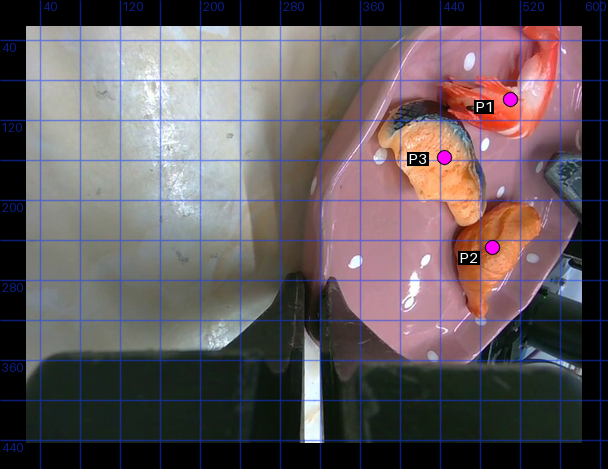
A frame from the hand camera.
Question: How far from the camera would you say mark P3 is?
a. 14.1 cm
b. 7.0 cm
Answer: a. 14.1 cm

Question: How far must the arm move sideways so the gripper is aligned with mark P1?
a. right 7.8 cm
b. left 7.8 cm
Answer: a. right 7.8 cm

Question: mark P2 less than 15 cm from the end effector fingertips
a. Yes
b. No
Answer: a. Yes

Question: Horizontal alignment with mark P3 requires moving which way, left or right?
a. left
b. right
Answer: b. right

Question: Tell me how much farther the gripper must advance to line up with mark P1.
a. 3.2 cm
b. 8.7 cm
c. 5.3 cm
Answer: c. 5.3 cm

